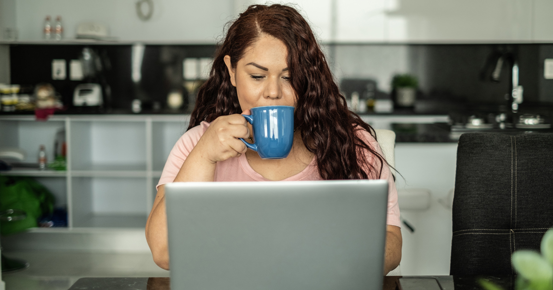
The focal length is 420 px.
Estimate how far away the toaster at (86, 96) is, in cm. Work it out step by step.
Opposite edges: (73, 94), (102, 94)
Actual size ~ 22.2 cm
Size in the image = 102 - 73 = 29 px
Distance from the camera = focal length * actual size / size in the image = 420 * 22.2 / 29 = 321.5 cm
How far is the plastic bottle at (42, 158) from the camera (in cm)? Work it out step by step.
Opposite edges: (42, 144), (42, 170)
Actual size ~ 18.3 cm
Size in the image = 170 - 144 = 26 px
Distance from the camera = focal length * actual size / size in the image = 420 * 18.3 / 26 = 295.6 cm
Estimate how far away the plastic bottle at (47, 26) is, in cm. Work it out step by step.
Opposite edges: (47, 15), (47, 39)
Actual size ~ 18.5 cm
Size in the image = 39 - 15 = 24 px
Distance from the camera = focal length * actual size / size in the image = 420 * 18.5 / 24 = 323.8 cm
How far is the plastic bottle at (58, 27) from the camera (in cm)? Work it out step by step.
Opposite edges: (58, 15), (58, 40)
Actual size ~ 19.1 cm
Size in the image = 40 - 15 = 25 px
Distance from the camera = focal length * actual size / size in the image = 420 * 19.1 / 25 = 320.9 cm
